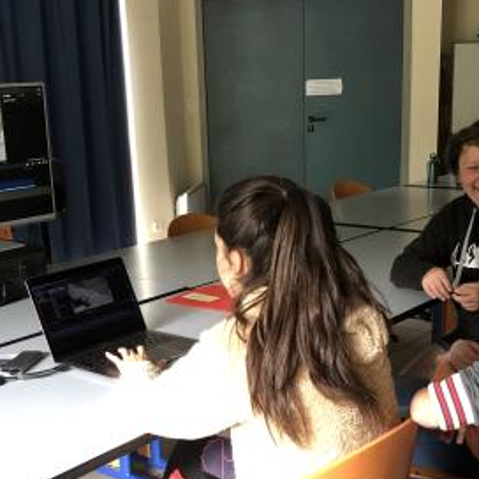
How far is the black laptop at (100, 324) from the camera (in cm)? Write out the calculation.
Endpoints: (27, 280), (193, 343)
Actual size ≈ 40.1 cm
Size in pixels = √((193 − 27)² + (343 − 280)²) = 178 px
Focal length ≈ 820 px
Distance from the camera = focal length × actual size ÷ size in pixels = 820 × 40.1 ÷ 178 = 184.7 cm
